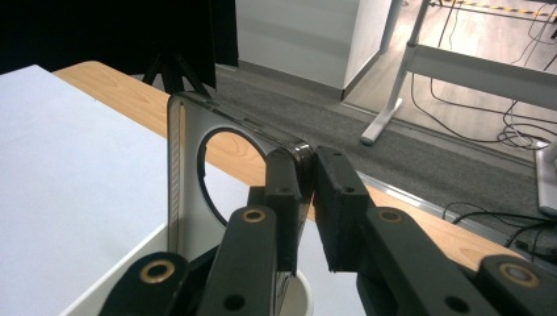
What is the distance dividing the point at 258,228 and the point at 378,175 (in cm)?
128.5

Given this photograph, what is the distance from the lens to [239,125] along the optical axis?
0.111 m

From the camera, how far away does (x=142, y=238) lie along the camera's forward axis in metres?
0.270

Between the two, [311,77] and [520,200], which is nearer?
[520,200]

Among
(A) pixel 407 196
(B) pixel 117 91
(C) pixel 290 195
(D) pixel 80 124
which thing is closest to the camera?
(C) pixel 290 195

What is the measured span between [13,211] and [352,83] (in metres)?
1.740

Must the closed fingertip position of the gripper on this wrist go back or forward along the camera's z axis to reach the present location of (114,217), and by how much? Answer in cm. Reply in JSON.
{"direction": "forward", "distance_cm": 17.4}

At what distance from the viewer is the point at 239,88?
177.5cm

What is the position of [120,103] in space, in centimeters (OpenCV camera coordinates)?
(-26.8, -9.2, 48.2)

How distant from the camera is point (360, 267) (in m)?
0.078

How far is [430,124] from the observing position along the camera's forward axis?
156.7 cm

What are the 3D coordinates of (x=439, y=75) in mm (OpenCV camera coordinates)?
(794, -402, 1396)

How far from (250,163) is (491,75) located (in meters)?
1.411

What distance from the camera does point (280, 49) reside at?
1.718m

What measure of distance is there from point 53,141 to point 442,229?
0.490m

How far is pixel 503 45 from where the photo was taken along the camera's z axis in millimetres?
2345

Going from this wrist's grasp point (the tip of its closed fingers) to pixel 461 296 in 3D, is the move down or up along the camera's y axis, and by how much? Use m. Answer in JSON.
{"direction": "down", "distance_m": 0.017}

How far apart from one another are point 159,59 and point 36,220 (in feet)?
4.522

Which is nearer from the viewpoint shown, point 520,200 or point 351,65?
point 520,200

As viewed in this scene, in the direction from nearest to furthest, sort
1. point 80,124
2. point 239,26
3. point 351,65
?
point 80,124, point 351,65, point 239,26

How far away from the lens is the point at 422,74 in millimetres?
1431

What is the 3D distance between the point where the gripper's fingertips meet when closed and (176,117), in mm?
68

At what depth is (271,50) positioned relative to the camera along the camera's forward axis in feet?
5.772

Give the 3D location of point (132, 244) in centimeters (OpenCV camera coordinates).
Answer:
(-13.6, 8.1, 26.5)

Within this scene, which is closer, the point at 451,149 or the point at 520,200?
the point at 520,200

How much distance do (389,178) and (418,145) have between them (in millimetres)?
316

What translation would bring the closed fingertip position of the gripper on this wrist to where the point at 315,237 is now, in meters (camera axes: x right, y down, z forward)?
(0.029, 0.073, 0.171)
